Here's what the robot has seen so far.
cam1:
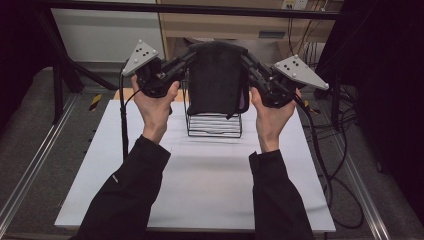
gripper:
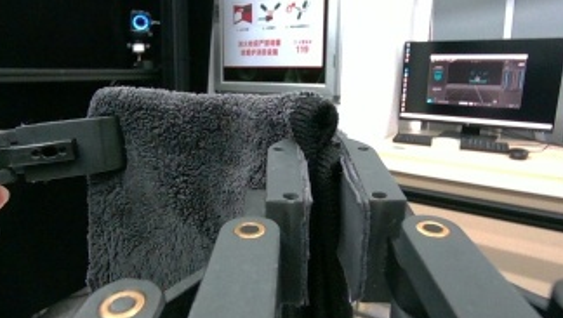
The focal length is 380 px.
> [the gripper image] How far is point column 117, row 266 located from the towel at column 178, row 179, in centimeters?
about 5.4 centimetres
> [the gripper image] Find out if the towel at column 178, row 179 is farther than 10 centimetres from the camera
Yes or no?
yes
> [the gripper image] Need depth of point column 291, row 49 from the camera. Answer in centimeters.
about 151.5 centimetres
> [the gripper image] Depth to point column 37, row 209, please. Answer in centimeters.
about 141.2 centimetres
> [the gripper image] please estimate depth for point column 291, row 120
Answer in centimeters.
about 11.0 centimetres
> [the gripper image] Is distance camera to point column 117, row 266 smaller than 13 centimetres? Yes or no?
no
